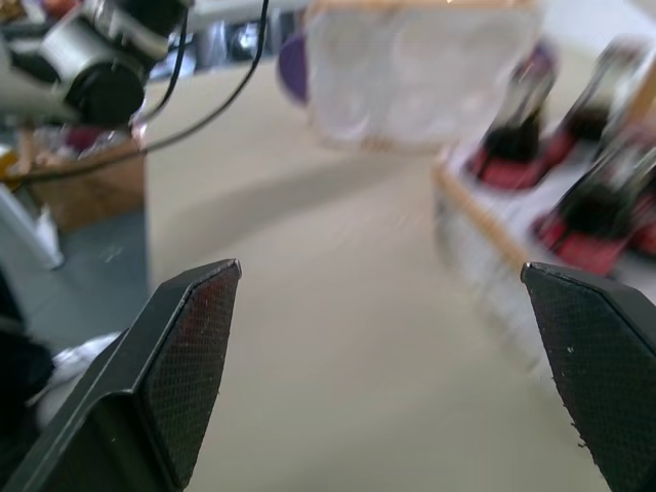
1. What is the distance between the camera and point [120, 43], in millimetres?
326 mm.
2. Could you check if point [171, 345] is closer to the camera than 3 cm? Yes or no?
No.
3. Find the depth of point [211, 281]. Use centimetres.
8.3 cm.
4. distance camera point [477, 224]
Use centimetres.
31.0 cm.
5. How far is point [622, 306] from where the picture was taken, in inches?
2.7 in.
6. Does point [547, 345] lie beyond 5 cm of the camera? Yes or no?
Yes.
